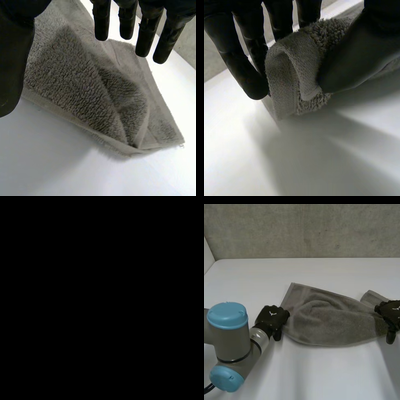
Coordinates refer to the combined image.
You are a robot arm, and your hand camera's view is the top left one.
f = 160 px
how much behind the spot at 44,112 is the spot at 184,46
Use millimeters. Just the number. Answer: 436
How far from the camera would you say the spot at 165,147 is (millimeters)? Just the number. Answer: 229
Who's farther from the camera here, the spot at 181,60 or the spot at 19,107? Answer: spot at 181,60
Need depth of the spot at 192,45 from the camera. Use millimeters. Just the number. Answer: 583
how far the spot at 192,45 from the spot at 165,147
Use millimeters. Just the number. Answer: 503
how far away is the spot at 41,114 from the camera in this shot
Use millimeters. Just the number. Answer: 157
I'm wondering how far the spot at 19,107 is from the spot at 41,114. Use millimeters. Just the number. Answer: 21
